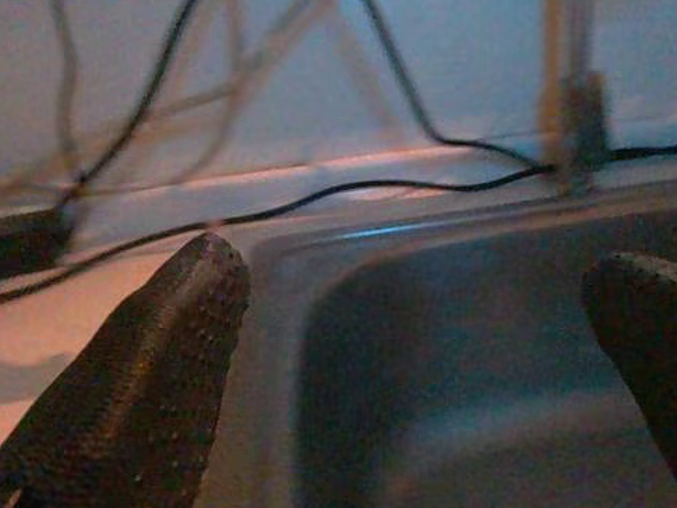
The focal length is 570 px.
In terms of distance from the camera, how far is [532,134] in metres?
0.471

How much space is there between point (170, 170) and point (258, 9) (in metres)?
0.148

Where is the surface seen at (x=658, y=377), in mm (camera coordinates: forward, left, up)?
(82, -48, -19)

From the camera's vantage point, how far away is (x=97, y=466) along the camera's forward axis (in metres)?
0.060

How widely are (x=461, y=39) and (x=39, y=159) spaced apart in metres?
0.342

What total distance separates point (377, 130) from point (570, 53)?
6.43 inches

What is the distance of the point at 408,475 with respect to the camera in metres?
0.418

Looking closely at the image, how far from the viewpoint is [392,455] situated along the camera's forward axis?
422 millimetres

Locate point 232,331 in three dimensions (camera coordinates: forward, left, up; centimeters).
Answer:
(9.4, 1.7, -1.3)

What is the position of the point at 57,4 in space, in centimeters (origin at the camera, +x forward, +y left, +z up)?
(39.6, 19.3, 17.2)

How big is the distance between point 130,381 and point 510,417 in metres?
0.434

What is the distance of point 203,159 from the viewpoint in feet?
1.550

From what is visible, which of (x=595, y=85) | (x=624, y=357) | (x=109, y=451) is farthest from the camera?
(x=595, y=85)

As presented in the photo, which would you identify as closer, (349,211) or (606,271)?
(606,271)

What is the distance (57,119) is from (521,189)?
1.192 feet

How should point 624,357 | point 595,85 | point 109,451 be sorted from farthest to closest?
point 595,85, point 624,357, point 109,451

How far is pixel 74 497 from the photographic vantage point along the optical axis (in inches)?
2.29

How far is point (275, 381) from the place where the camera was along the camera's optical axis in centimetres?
27.8

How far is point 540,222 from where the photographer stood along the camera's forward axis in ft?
1.358

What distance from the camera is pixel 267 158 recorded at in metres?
0.479

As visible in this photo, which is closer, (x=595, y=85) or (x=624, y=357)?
(x=624, y=357)

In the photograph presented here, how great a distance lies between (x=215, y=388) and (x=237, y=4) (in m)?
0.383

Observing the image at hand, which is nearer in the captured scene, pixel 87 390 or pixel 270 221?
pixel 87 390
